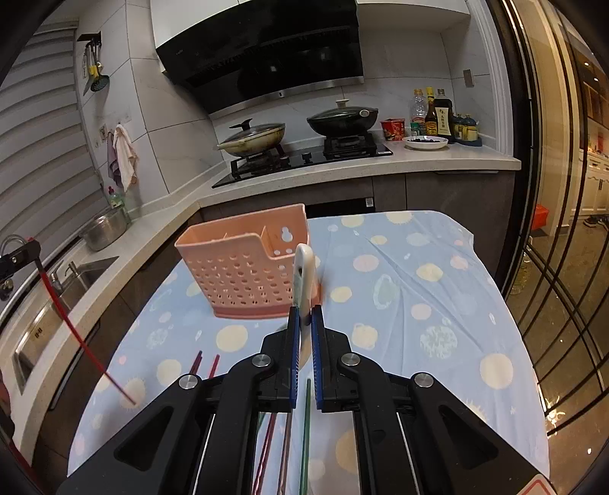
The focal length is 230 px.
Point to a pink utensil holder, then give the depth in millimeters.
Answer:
(244, 267), 302 millimeters

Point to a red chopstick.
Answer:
(76, 335)

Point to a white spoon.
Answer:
[303,274]

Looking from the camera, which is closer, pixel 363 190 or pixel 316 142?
pixel 363 190

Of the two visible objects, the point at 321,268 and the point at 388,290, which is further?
the point at 321,268

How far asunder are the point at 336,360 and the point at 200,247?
0.858ft

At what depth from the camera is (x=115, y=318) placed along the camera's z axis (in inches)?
18.34

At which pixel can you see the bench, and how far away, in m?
(419, 286), 0.337 m

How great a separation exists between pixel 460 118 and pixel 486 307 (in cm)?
102.6

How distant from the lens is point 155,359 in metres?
0.31

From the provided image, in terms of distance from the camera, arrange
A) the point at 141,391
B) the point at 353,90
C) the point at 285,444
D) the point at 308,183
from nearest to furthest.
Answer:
the point at 285,444 → the point at 141,391 → the point at 308,183 → the point at 353,90

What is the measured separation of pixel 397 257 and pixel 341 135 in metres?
0.73

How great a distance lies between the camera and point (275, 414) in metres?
0.22

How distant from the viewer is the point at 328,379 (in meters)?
0.07

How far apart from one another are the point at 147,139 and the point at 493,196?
1.43 m

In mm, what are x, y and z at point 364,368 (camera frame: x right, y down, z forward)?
(20, 37, 71)

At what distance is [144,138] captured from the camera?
28.75 inches

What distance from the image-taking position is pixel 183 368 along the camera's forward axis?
0.955 ft

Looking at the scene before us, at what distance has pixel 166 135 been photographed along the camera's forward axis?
0.84m

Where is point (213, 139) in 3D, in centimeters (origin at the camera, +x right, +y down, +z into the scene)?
(-56.2, -70.3, 122.9)

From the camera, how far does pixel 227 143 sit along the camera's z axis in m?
0.91
